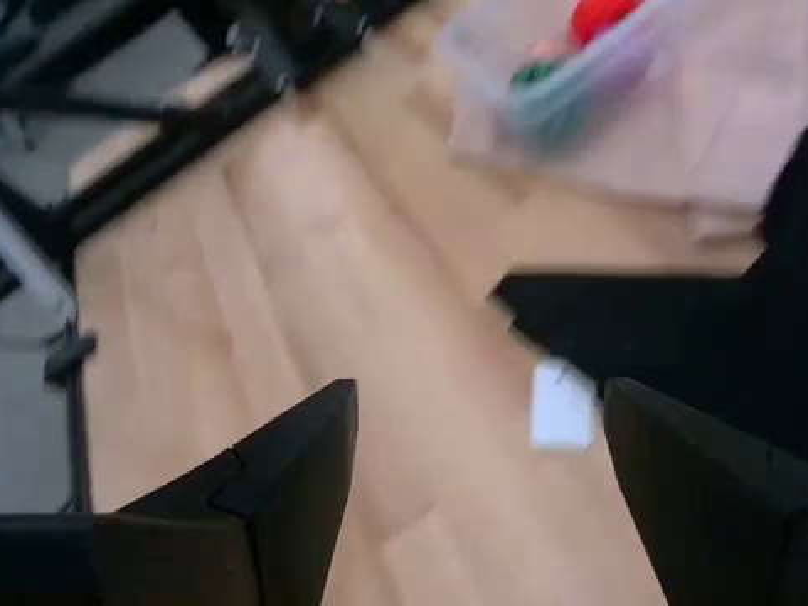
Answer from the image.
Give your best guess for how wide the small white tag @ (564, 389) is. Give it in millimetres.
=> about 36 mm
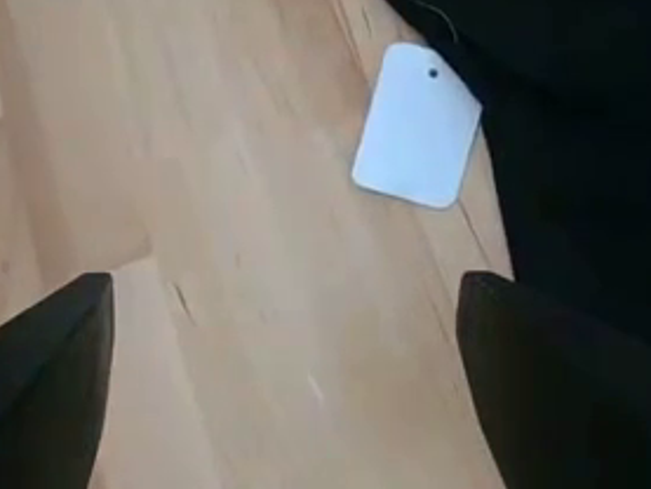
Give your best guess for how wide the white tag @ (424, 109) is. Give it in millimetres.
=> about 36 mm
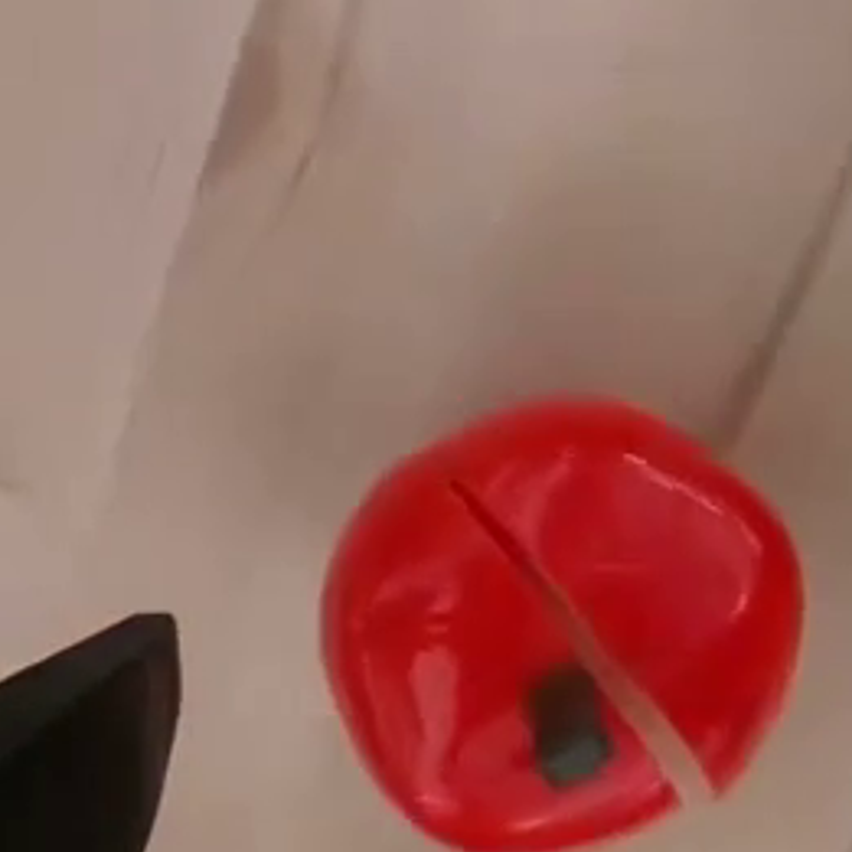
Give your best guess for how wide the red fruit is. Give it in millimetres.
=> about 58 mm
